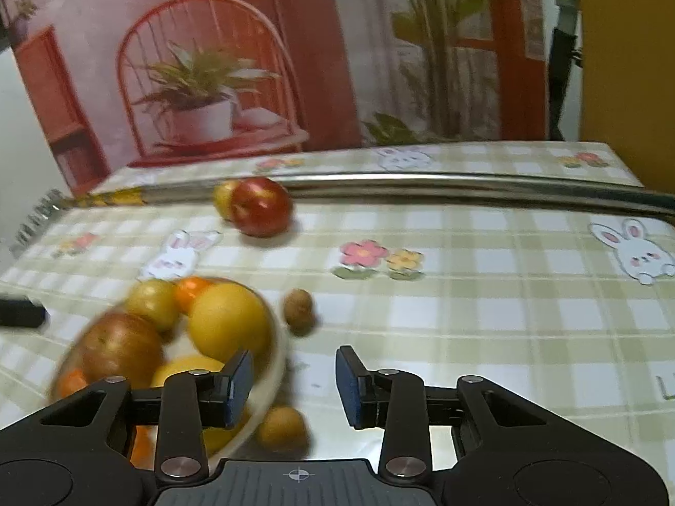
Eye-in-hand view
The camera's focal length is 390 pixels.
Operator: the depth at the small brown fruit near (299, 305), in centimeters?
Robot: I'd estimate 29.3 cm.
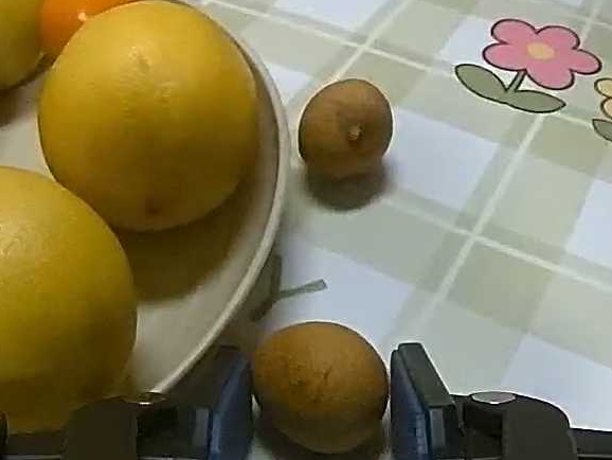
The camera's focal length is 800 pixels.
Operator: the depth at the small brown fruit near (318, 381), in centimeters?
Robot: I'd estimate 14.0 cm.
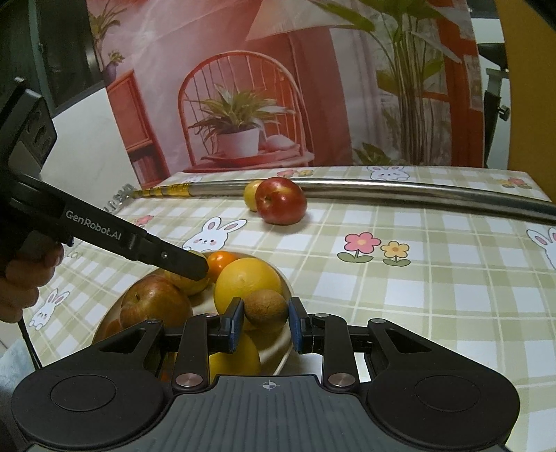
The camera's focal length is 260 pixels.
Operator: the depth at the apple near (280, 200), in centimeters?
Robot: I'd estimate 32.7 cm.
